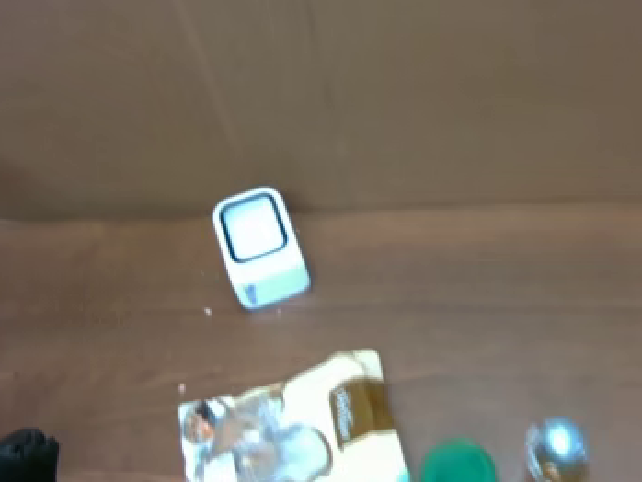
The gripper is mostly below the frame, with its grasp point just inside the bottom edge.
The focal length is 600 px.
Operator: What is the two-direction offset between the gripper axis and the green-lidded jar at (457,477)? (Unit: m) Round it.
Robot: Move 0.07 m right and 0.31 m down.
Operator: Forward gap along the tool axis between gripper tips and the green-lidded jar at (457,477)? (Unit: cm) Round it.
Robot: The green-lidded jar at (457,477) is 30 cm ahead.
